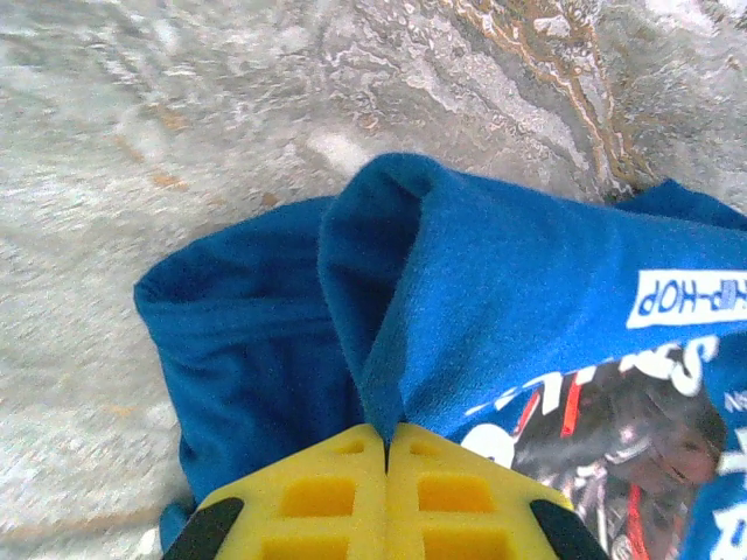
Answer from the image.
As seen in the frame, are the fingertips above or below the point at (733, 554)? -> above
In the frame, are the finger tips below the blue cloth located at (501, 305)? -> yes
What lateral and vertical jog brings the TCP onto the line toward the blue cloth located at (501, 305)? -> right: 2.6 centimeters / up: 2.3 centimeters
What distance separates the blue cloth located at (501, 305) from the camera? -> 10.2 centimeters
